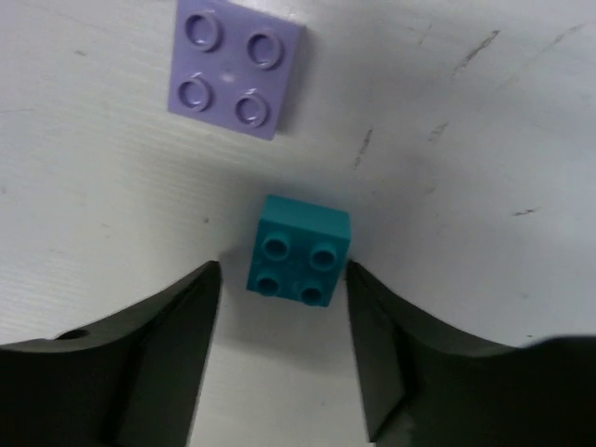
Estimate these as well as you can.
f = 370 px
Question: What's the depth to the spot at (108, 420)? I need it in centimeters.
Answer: The depth is 6.6 cm.

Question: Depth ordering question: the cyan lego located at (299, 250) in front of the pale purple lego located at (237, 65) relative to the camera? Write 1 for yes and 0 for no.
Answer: 0

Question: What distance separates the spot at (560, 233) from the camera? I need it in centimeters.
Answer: Its depth is about 13.5 cm.

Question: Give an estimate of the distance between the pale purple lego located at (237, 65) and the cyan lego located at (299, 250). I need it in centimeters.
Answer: Approximately 5.9 cm.

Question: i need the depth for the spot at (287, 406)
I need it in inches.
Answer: That's 7.8 in.

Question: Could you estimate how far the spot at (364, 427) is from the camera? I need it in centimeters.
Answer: 20.3 cm.

